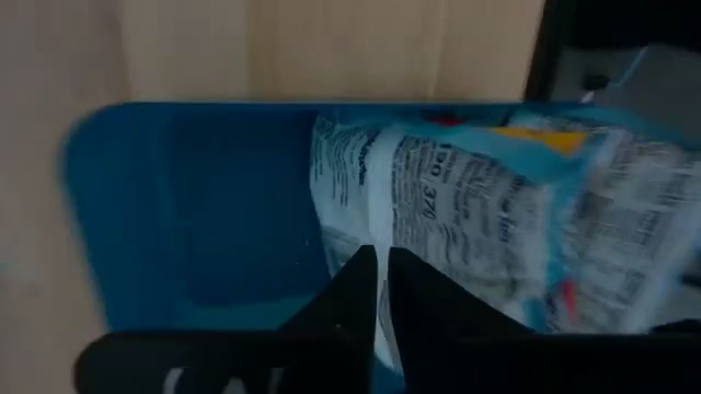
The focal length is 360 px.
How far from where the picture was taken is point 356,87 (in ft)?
0.560

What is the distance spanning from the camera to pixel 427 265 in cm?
8.7

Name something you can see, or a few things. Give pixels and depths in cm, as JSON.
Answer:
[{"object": "blue tray", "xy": [208, 208], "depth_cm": 16.9}, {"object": "noodle packet", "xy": [460, 197], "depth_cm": 11.2}]

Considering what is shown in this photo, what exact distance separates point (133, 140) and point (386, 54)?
11.9 centimetres

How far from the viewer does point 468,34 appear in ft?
0.590

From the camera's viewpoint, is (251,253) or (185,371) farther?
(251,253)

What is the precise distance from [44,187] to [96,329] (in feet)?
0.245

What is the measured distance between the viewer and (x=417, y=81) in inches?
7.10

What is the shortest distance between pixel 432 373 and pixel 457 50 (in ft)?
0.536

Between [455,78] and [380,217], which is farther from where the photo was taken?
[455,78]

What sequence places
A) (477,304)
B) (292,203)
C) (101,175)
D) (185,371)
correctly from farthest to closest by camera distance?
(292,203) → (101,175) → (477,304) → (185,371)

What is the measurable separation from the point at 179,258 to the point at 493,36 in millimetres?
196

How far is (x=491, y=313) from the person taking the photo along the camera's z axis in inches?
2.53

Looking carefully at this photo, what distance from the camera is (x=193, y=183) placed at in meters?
0.162

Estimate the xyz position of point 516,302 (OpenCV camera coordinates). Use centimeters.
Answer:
(5.1, 3.2, 11.1)

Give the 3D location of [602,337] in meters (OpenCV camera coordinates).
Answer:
(0.025, 0.014, 0.036)

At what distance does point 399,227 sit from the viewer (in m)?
0.130

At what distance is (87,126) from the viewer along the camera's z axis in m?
0.140
